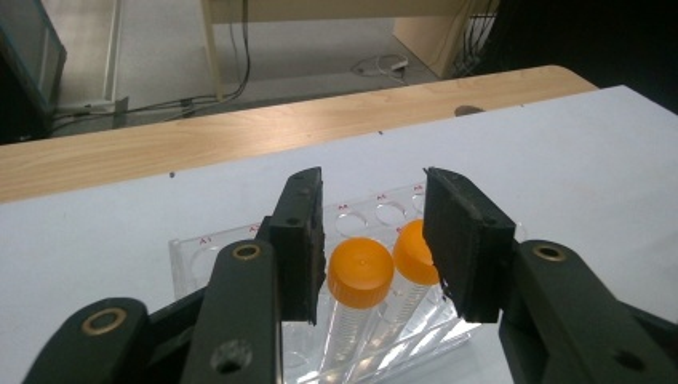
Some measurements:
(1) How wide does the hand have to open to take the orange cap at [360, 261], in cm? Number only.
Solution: 2.0
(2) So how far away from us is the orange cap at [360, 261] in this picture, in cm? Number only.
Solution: 10.8
